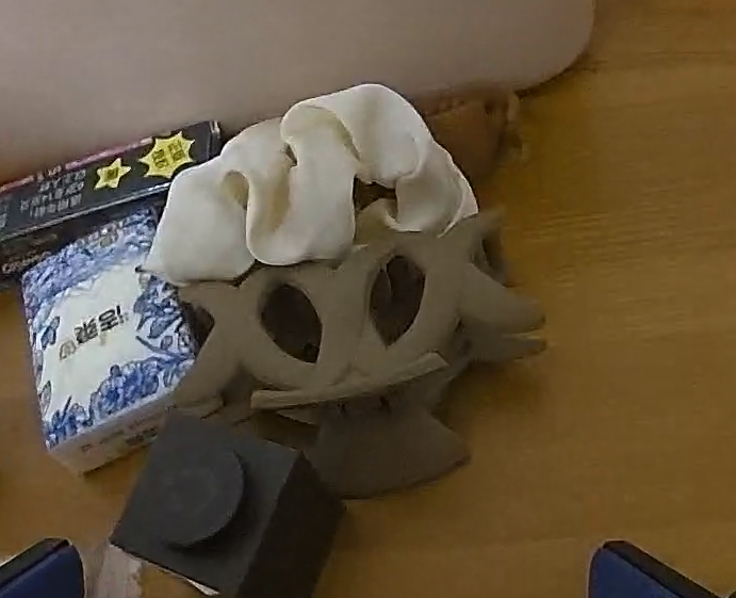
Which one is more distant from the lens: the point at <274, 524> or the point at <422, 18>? the point at <422, 18>
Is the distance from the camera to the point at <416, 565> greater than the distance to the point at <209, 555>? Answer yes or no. yes
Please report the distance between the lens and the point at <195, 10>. 19.9 centimetres
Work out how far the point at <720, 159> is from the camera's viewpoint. 22.0 centimetres
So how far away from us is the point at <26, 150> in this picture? 25.0 centimetres
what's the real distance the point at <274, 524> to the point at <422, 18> 13.8 centimetres
